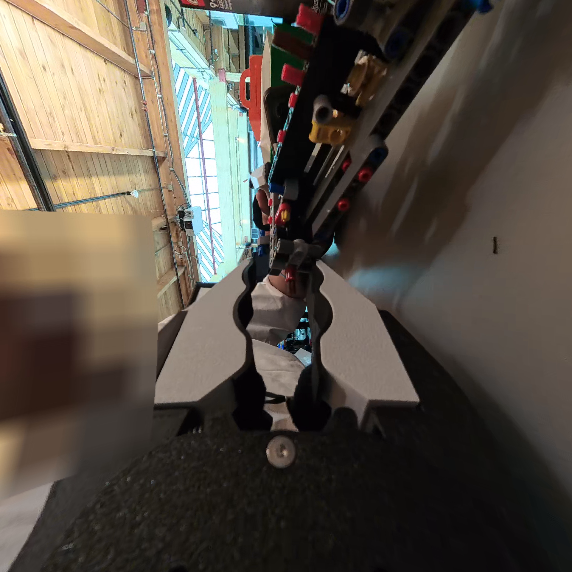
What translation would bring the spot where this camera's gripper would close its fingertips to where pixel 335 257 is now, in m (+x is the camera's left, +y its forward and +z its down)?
(-0.066, 0.167, -0.023)

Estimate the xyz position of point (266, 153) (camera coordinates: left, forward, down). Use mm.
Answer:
(46, 565, -312)

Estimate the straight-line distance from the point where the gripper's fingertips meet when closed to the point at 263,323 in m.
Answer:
0.388

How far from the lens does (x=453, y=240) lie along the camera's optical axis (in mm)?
96

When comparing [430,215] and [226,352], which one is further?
[430,215]

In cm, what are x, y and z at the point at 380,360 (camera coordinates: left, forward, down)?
(-2.9, 7.3, 2.3)

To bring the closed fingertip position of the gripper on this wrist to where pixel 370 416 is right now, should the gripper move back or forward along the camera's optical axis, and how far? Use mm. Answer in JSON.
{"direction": "back", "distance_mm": 90}

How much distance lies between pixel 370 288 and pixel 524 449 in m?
0.127

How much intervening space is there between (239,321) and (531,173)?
100 millimetres

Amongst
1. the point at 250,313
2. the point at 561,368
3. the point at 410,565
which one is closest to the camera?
the point at 410,565

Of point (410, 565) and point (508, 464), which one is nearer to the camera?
point (410, 565)

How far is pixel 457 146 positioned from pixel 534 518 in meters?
0.121

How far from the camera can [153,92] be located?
4427mm

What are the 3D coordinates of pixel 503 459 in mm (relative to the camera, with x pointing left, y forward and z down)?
(-65, 72, 52)

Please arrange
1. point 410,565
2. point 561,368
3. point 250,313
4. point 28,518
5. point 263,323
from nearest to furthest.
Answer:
point 410,565 < point 561,368 < point 250,313 < point 28,518 < point 263,323

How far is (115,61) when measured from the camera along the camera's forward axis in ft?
12.057

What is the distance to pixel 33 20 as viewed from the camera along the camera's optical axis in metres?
2.538

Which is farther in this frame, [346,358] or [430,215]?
[430,215]

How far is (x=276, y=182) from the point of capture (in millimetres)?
133

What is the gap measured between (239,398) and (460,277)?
0.298ft

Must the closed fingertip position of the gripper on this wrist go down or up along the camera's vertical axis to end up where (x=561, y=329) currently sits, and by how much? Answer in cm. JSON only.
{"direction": "down", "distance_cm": 2.6}

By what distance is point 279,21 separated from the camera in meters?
0.439

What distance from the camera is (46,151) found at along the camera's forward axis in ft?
9.022

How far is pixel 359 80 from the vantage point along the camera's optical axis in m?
0.088

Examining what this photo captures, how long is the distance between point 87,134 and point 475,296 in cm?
475.2

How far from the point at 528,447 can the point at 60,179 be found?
4268 millimetres

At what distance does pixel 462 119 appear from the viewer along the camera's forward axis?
0.094 meters
